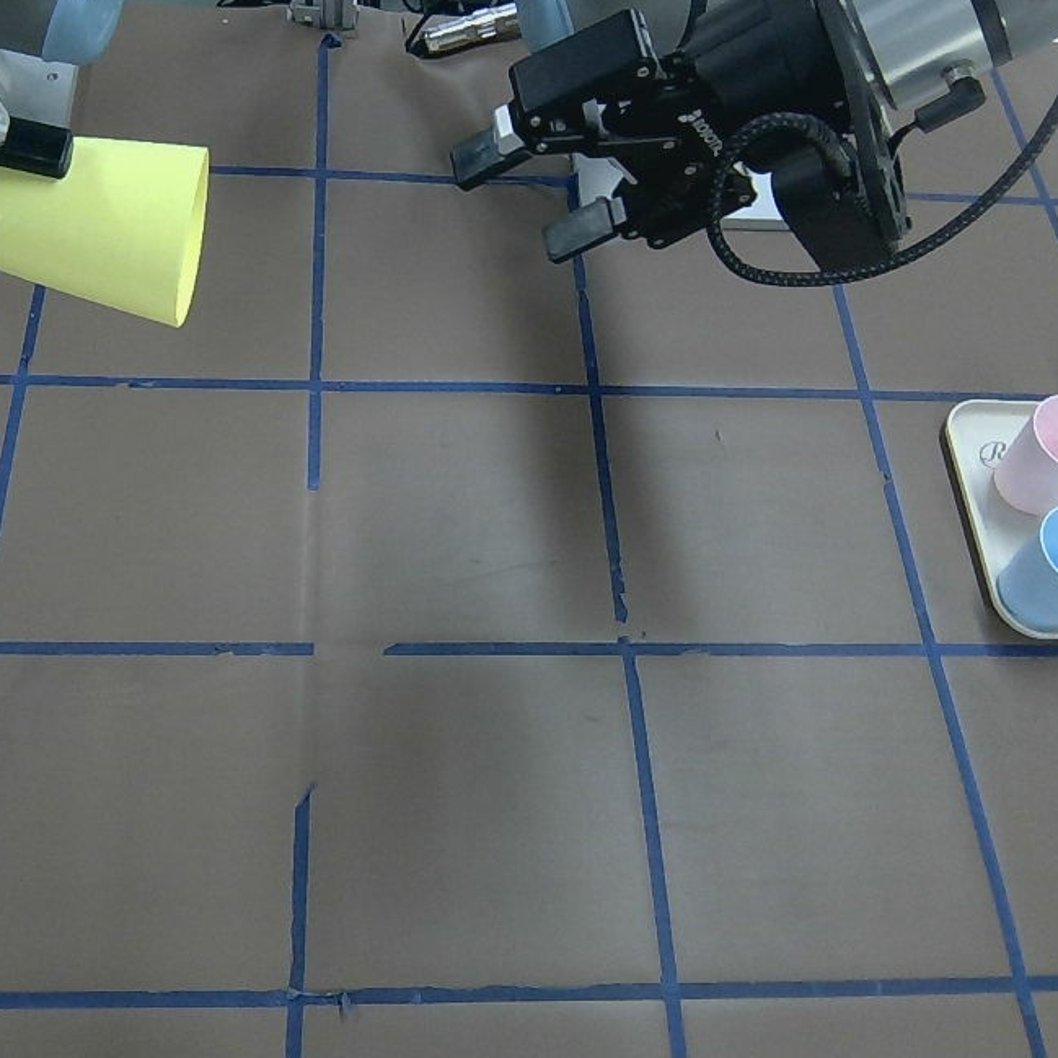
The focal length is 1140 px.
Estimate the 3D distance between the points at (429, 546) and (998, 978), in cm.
49.1
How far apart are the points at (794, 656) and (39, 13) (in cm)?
77.6
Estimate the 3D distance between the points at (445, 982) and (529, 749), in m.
0.168
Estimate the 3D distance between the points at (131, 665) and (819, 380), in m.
0.626
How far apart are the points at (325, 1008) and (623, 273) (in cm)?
66.6
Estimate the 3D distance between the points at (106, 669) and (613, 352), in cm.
50.3
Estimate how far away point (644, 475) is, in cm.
94.1
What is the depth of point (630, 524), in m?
0.917
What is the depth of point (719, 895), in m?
0.777
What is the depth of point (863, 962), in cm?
75.9
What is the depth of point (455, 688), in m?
0.841
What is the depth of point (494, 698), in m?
0.838
